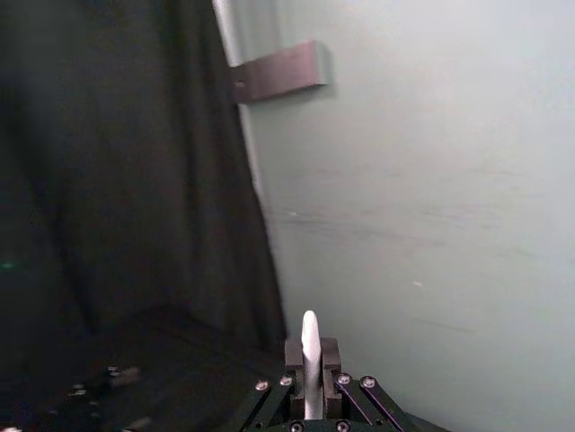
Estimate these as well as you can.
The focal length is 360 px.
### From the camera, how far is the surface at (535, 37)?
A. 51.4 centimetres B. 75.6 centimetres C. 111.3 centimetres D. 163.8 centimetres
A.

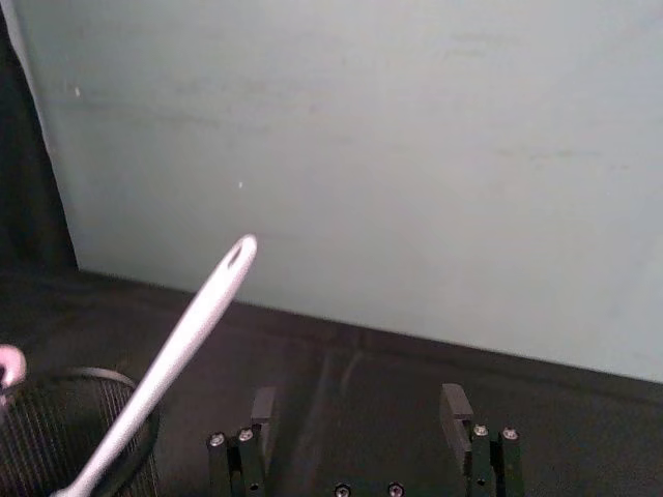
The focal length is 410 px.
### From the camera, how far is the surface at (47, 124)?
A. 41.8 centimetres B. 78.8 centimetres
B.

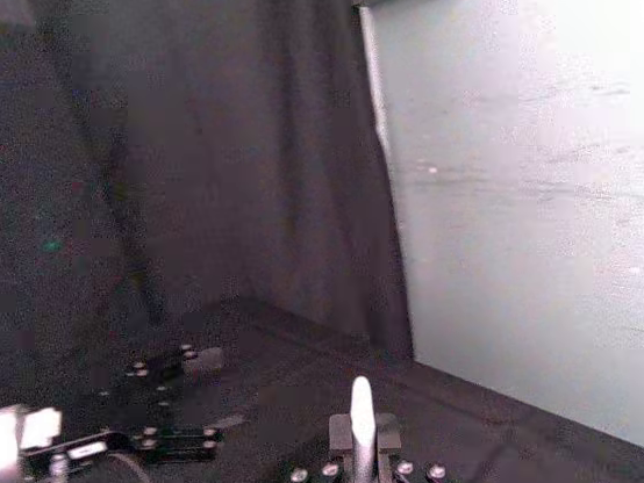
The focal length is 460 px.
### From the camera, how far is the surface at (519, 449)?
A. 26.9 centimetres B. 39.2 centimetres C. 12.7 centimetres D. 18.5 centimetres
B.

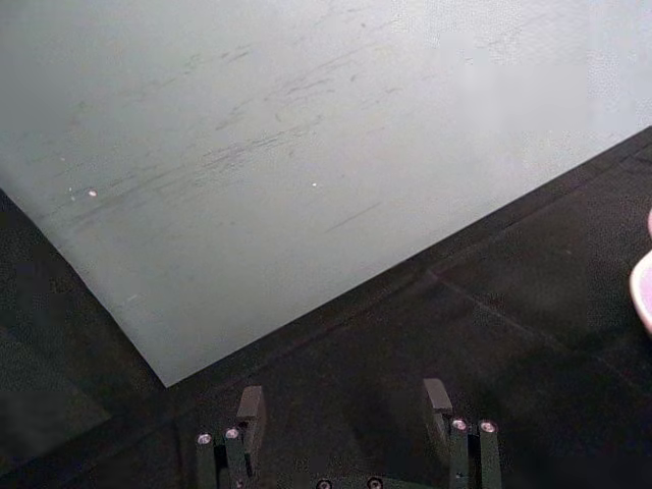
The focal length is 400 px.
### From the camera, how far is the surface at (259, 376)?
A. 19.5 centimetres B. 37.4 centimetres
B.

